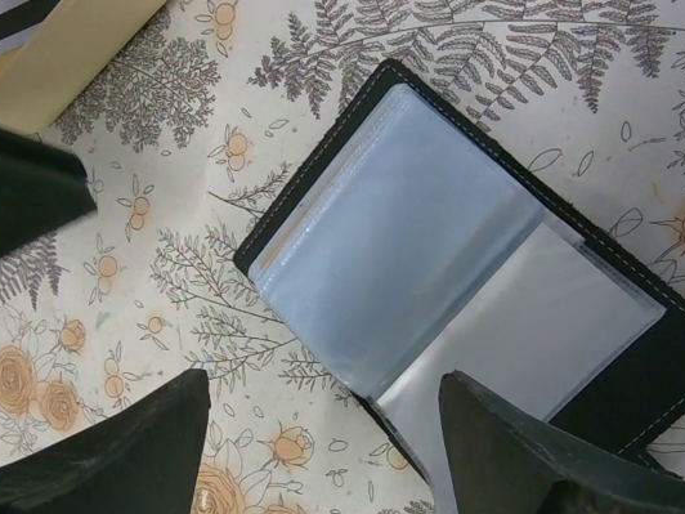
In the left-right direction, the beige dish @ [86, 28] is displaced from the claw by 105 mm to the left.
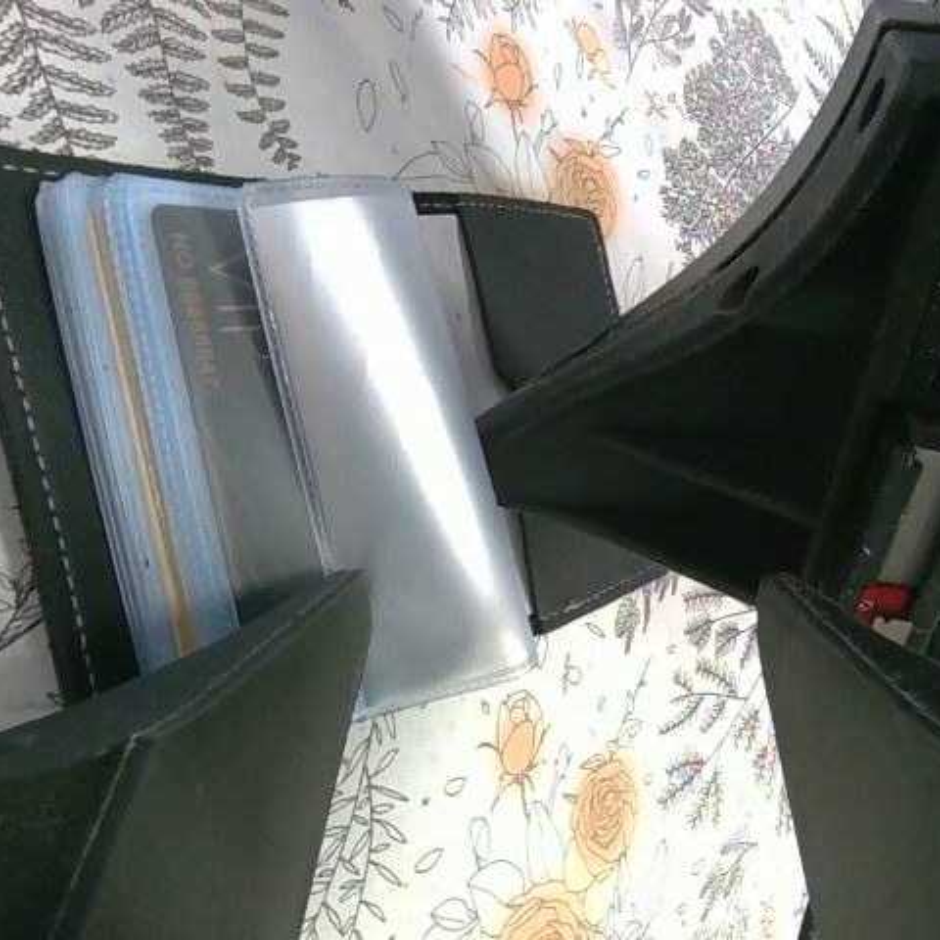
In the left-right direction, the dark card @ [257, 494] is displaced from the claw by 51 mm to the left.
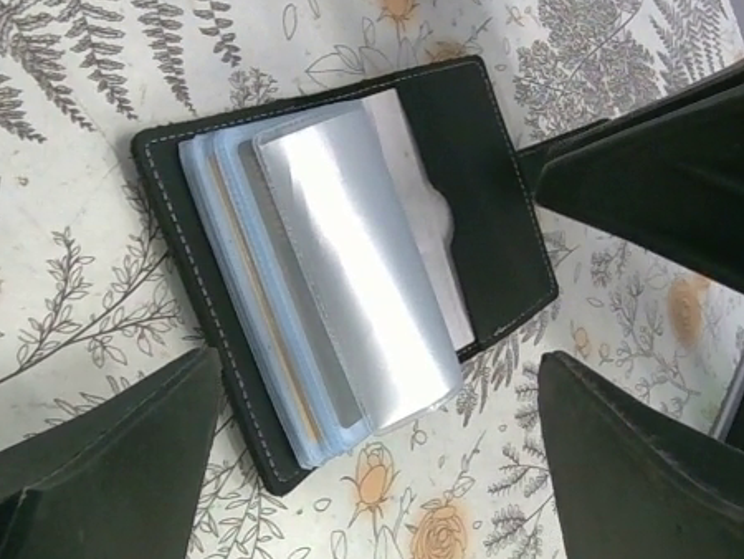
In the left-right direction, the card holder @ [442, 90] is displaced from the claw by 21 mm to the right.
